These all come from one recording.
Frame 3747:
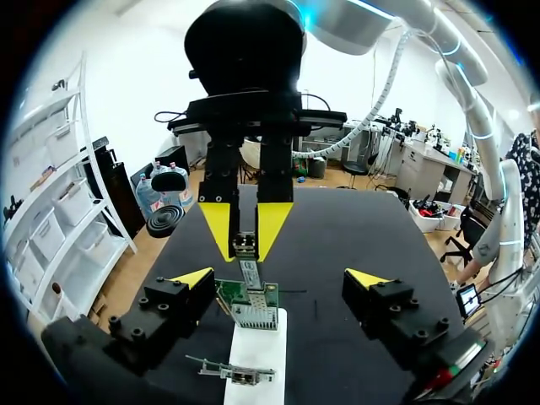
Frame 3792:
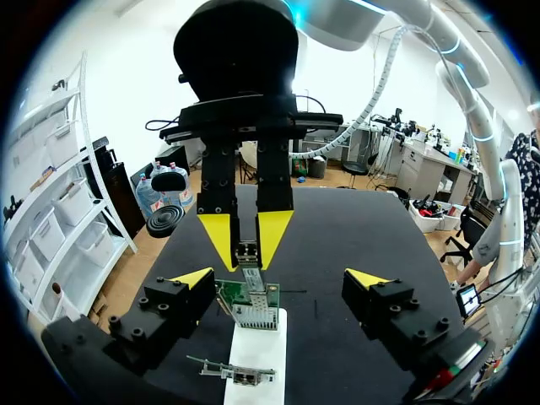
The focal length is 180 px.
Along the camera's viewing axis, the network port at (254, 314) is 0.2 m out.
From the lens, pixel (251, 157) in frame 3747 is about 1.7 m away.
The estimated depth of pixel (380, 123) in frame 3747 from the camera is 2.0 m.
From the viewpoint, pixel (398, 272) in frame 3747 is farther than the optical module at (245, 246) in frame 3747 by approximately 0.2 m.
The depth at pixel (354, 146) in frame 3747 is 2.5 m.
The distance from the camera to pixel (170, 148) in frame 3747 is 2.2 m.
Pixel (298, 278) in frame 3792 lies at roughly 0.3 m from the camera.
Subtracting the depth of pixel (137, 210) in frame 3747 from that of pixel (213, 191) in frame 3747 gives -1.3 m.
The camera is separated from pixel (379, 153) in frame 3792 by 2.3 m.
